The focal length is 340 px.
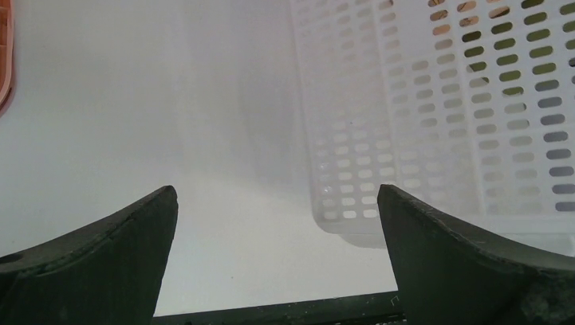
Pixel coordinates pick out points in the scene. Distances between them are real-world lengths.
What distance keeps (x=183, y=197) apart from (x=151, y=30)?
0.195 m

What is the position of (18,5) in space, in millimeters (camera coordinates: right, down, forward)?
(-263, -153, 323)

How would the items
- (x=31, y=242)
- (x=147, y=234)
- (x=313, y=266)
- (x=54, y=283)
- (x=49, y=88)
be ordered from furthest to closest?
(x=313, y=266) → (x=49, y=88) → (x=31, y=242) → (x=147, y=234) → (x=54, y=283)

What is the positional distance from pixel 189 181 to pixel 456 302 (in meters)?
0.321

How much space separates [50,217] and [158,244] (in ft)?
0.791

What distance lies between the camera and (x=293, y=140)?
451 millimetres

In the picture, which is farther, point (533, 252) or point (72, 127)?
point (72, 127)

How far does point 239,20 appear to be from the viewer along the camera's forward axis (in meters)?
0.451

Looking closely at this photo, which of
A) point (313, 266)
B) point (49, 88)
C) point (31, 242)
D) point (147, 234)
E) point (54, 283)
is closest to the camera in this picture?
point (54, 283)

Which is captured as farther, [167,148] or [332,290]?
[332,290]

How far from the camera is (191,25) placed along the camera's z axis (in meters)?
0.413

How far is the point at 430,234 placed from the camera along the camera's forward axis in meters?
0.100

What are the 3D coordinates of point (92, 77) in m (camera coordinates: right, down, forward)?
(-0.200, -0.087, 0.343)

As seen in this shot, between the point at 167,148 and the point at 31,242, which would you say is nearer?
the point at 31,242

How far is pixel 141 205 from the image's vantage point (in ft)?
0.384

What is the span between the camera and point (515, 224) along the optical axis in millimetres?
218

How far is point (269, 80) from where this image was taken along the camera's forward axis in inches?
17.81

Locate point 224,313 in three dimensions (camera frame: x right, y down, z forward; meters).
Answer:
(-0.066, 0.158, 0.361)

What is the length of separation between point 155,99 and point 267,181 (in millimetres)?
158

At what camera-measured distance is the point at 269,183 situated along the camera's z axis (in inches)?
16.48

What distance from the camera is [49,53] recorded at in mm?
327

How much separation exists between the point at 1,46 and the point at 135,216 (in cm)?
31.5

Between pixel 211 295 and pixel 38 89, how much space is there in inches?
10.39
